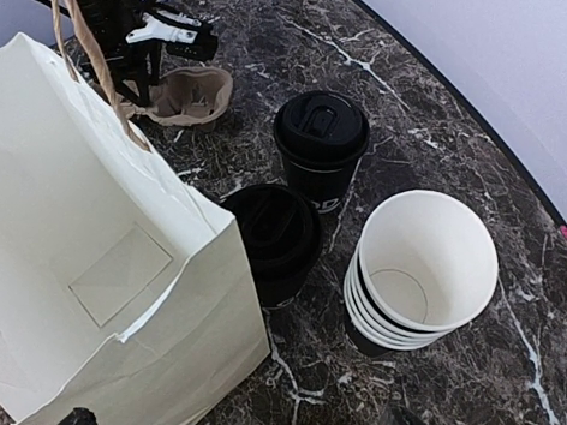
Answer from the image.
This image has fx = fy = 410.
Please determine whether the point at (x=383, y=307) is closer to the camera than the point at (x=379, y=171). Write 1 for yes and 0 for no. Answer: 1
Please determine whether the point at (x=10, y=125) is closer to the camera than the point at (x=212, y=241). Write 1 for yes and 0 for no. Answer: 0
Please determine whether the point at (x=372, y=63) is closer to the camera than the point at (x=267, y=280). Write 1 for yes and 0 for no. Answer: 0
distance camera the point at (x=333, y=213)
Report lengths in millimetres. No need to be exact. Digits only. Answer: 452
Give an estimate of the distance between the point at (x=212, y=241) and the point at (x=372, y=63). Report lengths in millimetres. No need to be exact. Digits only. Answer: 519
The point at (x=10, y=125) is how far from the point at (x=267, y=280) (millimetres)? No need to be exact. Digits only. Answer: 217
Please give distance of the point at (x=383, y=307) from the point at (x=379, y=171). Report lengths in millimetres. No need to be exact. Digits only. Answer: 281
